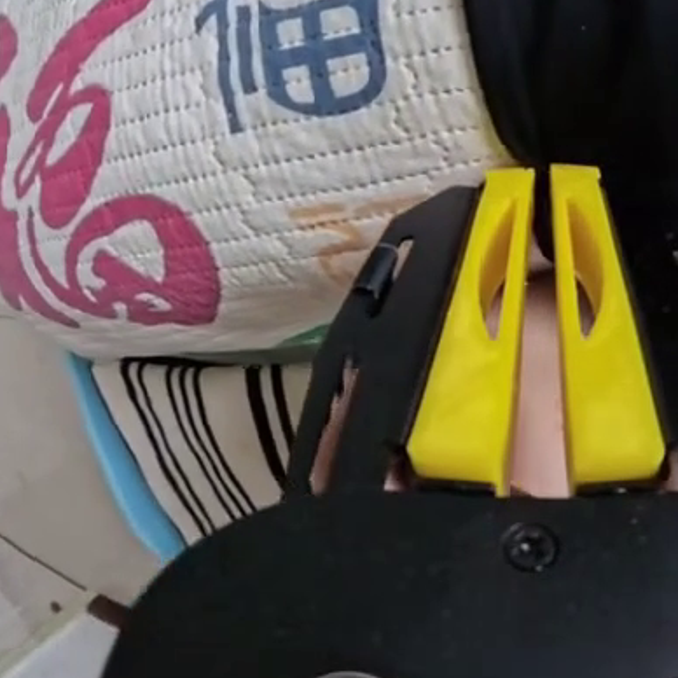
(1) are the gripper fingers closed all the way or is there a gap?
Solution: The fingers are slightly open, with a gap between them.
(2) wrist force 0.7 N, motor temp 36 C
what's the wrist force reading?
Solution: 0.7 N
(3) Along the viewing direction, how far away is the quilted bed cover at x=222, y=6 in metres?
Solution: 0.294 metres.
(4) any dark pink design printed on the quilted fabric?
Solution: yes, on the left side
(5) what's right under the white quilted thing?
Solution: a striped cloth
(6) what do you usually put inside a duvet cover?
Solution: a duvet
